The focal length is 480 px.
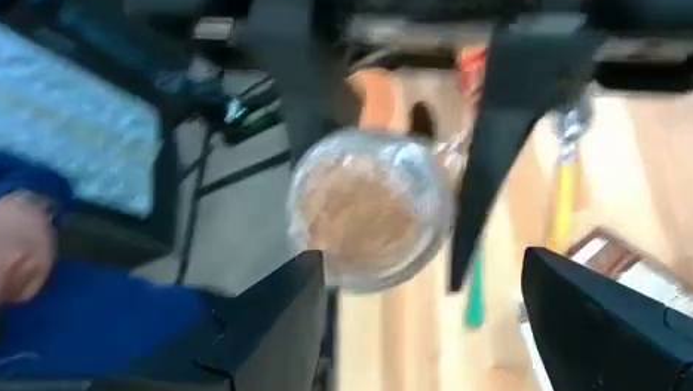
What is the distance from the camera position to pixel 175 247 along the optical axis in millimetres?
2509

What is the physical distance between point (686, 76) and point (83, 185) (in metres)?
2.46

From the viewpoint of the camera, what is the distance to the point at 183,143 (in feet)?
9.70

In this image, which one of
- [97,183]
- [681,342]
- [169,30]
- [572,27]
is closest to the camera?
[681,342]

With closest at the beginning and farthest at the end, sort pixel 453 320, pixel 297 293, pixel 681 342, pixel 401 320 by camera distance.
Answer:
pixel 681 342 < pixel 297 293 < pixel 453 320 < pixel 401 320

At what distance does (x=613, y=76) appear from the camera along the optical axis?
158 millimetres

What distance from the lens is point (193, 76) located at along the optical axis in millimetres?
816

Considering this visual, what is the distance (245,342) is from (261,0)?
116 millimetres

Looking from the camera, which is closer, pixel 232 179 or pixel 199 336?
pixel 199 336

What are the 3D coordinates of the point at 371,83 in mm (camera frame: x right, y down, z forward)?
(34, -144, 624)

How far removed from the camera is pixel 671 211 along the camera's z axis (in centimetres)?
40.1

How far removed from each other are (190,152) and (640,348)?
2.98 metres

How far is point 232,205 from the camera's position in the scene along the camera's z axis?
7.855ft

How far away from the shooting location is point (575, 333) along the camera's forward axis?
0.08 m

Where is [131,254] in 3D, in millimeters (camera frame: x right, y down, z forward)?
(-1052, 292, 2472)

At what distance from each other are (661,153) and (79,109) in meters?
2.60

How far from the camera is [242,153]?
8.286 feet

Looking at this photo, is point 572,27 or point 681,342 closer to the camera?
point 681,342

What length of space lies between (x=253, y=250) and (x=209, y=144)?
89.2 cm

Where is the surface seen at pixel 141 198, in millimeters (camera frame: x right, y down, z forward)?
(-1005, 14, 2479)

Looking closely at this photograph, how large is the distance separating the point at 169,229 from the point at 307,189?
2577 millimetres

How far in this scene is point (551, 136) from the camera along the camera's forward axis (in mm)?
504

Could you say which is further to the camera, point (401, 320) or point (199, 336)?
point (401, 320)
